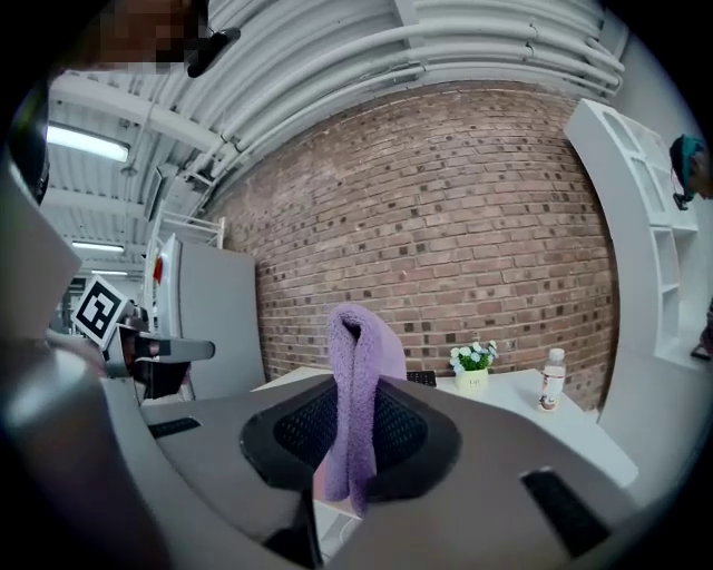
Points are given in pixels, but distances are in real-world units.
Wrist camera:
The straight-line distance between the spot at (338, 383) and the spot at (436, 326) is 71.1 cm.
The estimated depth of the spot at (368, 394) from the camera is 8.4 cm.
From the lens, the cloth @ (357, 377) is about 8.5 cm away.
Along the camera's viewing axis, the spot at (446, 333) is 67.5 cm out.
